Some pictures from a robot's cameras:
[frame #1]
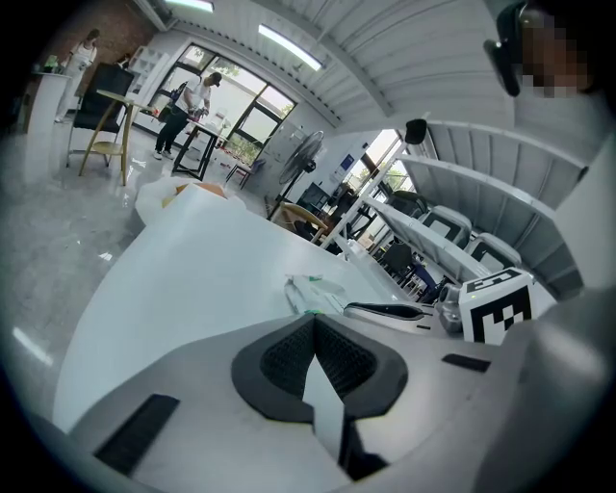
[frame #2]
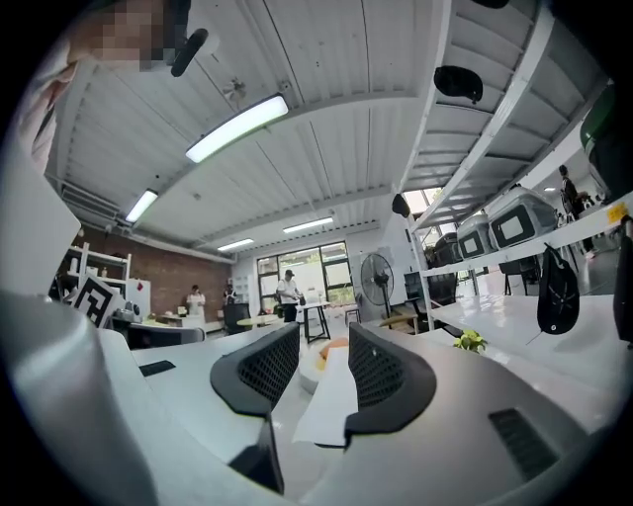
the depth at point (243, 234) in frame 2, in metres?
about 4.06 metres

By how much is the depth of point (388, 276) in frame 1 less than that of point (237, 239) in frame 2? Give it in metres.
3.07 metres

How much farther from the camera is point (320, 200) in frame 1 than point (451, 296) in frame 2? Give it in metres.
2.85 metres

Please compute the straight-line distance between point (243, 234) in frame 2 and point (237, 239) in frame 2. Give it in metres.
about 0.35 metres

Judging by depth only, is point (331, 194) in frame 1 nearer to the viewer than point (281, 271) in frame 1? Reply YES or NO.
NO

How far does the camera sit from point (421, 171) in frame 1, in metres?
about 0.85 metres

